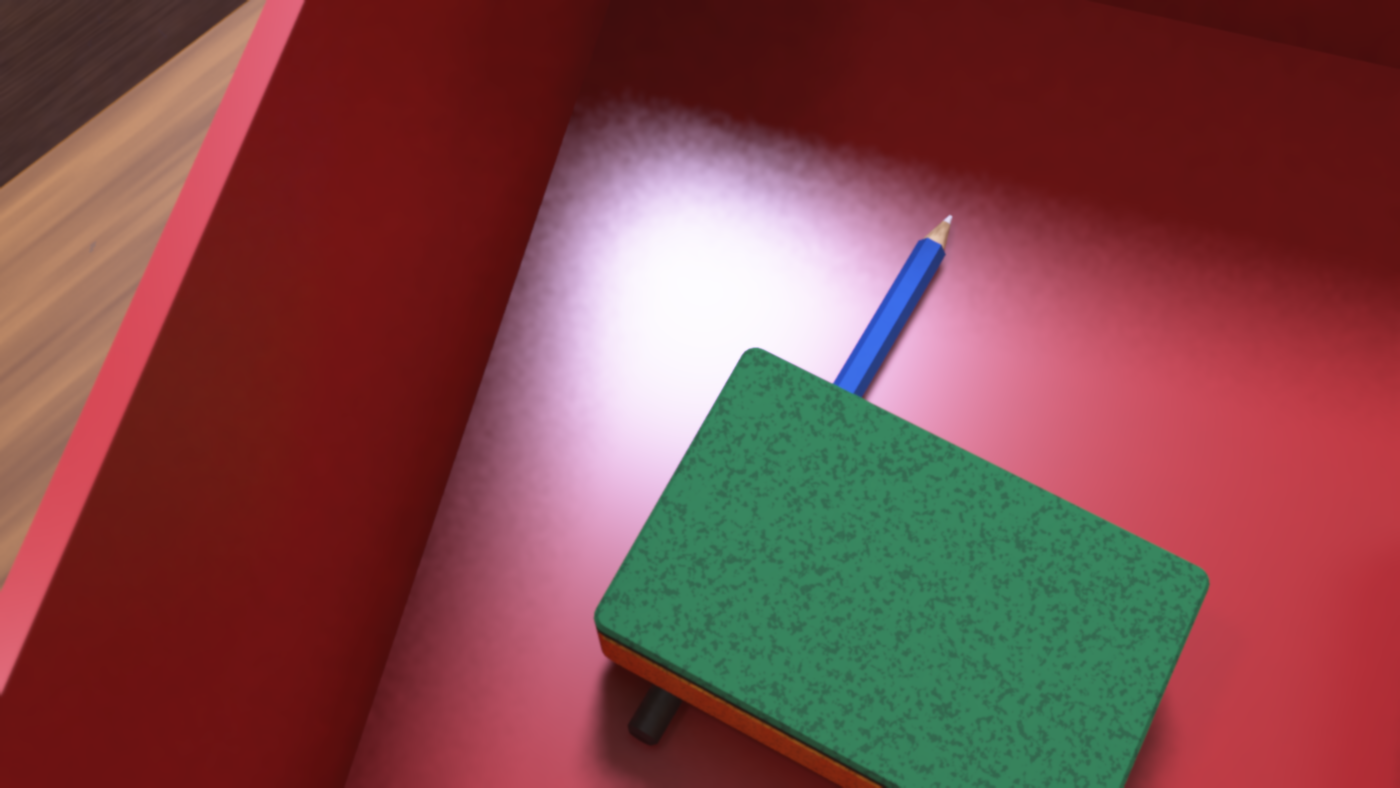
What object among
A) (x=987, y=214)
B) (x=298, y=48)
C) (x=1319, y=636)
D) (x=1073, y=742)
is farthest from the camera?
(x=987, y=214)

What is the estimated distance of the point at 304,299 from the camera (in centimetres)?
22.6

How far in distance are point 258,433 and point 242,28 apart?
21.5 cm

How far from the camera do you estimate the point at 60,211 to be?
1.238 feet

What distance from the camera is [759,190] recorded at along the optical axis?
1.254 feet

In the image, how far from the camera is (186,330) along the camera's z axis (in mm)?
186

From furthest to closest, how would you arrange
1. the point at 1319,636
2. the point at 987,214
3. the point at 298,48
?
1. the point at 987,214
2. the point at 1319,636
3. the point at 298,48

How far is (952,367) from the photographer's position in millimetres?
364

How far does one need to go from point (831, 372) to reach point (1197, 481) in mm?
89

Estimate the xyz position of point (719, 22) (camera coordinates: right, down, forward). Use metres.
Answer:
(0.005, -0.098, 0.402)

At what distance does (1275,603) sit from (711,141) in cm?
17.4

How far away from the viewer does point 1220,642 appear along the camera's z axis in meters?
0.340

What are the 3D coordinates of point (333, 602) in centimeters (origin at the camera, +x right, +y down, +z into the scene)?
(-6.7, 3.8, 28.0)

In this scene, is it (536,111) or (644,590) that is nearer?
(644,590)

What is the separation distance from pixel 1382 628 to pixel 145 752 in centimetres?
26.5

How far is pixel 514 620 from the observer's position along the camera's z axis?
13.26 inches

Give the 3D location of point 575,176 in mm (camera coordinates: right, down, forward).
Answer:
(-31, -55, 382)

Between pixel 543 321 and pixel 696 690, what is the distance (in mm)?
106

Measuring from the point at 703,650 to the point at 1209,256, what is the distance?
0.172 meters

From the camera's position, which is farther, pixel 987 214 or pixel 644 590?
pixel 987 214

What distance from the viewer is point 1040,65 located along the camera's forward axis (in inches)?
15.74

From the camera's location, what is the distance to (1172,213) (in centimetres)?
38.3
